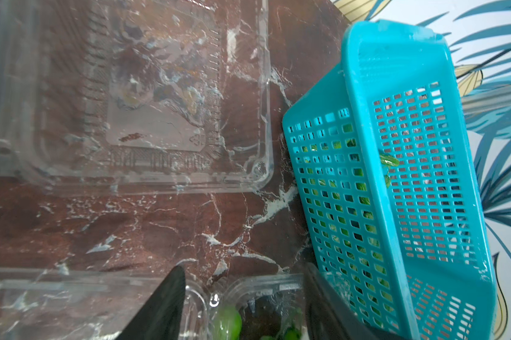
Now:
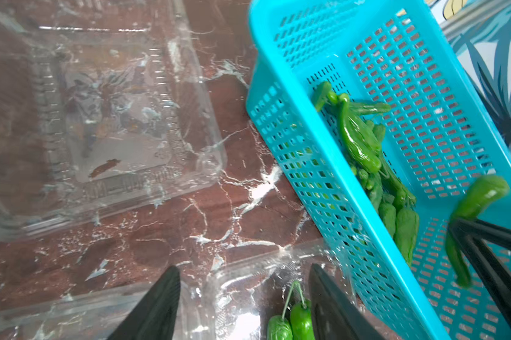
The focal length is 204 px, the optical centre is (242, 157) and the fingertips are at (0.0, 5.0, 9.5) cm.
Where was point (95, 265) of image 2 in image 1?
[101, 238]
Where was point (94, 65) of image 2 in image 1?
[153, 24]
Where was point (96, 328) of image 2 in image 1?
[84, 310]
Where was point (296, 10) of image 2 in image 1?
[370, 51]
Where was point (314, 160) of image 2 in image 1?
[335, 194]
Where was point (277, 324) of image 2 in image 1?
out of view
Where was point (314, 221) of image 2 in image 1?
[314, 249]
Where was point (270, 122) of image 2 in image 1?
[309, 144]
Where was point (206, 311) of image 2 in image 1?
[200, 317]
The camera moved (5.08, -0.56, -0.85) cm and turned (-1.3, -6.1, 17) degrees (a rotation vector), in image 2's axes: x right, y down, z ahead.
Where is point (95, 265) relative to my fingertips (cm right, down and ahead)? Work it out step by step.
Same point in image 1: (101, 238)
Lens distortion: small
With the camera's turn undone = (101, 238) rotated by (1.3, 6.1, -17) degrees = (158, 260)
Shift in x = 158 - 95 = 63 px
Pixels from centre = 158 - 242 = -84 px
Depth = (focal length · move right - pixels from centre · move ahead) / shift = (204 · 5.08 - (-84) · (-0.85)) / 63 = (1036.32 - 71.4) / 63 = 964.92 / 63 = 15.3 cm
Right of the camera ≈ -11.1 cm
Down from the camera ≈ 7.6 cm
Offset = (right, down, depth) - fingertips = (-11.1, 7.6, 15.3) - (0.0, 5.0, 9.5) = (-11.1, 2.6, 5.8) cm
If I closed now, would that point be between the fingertips? no
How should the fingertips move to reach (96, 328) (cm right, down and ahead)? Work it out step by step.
Same point in image 1: (84, 310)
Lens distortion: small
With the camera's turn undone = (84, 310) rotated by (1.3, 6.1, -17) degrees = (164, 327)
Shift in x = 164 - 96 = 68 px
Pixels from centre = 164 - 242 = -78 px
Depth = (focal length · move right - pixels from centre · move ahead) / shift = (204 · 5.08 - (-78) · (-0.85)) / 68 = (1036.32 - 66.3) / 68 = 970.02 / 68 = 14.3 cm
Right of the camera ≈ -10.3 cm
Down from the camera ≈ 11.3 cm
Offset = (right, down, depth) - fingertips = (-10.3, 11.3, 14.3) - (0.0, 5.0, 9.5) = (-10.3, 6.3, 4.8) cm
If I closed now, would that point be between the fingertips? no
